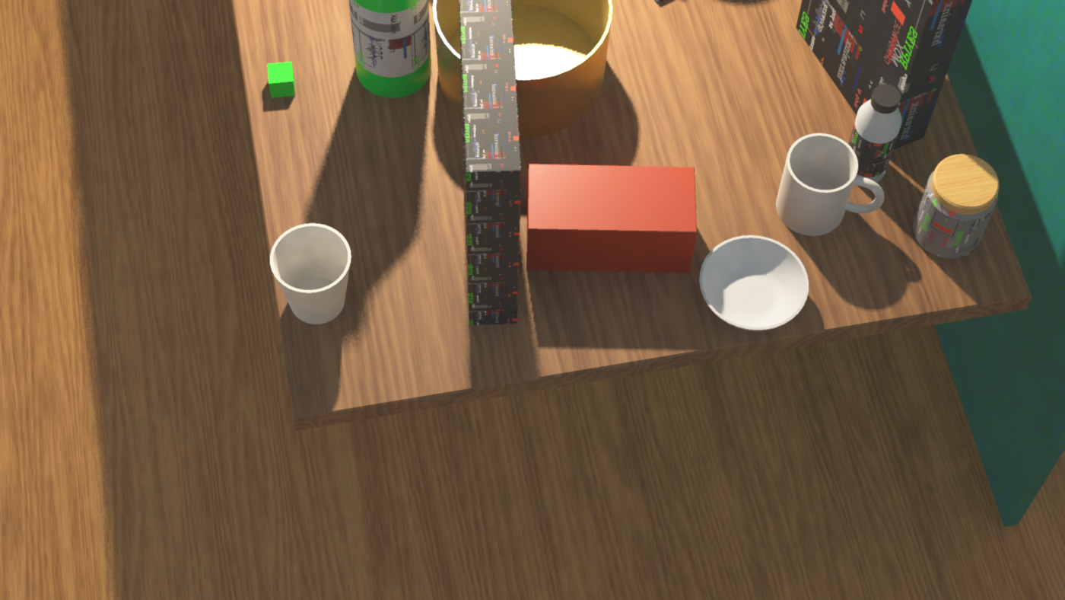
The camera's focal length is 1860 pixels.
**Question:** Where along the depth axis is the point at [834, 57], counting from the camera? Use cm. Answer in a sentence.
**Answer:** Judging by eye, the point at [834, 57] is 215 centimetres from the camera.

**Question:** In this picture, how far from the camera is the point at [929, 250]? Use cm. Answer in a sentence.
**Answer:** Along the camera's viewing axis, the point at [929, 250] is 205 centimetres out.

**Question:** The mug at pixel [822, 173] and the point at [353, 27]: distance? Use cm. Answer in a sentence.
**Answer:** The 3D distance between the mug at pixel [822, 173] and the point at [353, 27] comes to 55 centimetres.

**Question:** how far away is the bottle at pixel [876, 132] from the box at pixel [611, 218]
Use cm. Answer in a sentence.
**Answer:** Going straight from the box at pixel [611, 218] to the bottle at pixel [876, 132] covers 31 centimetres.

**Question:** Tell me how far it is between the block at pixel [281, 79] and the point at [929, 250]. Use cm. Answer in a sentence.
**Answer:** The distance separating the block at pixel [281, 79] and the point at [929, 250] is roughly 76 centimetres.

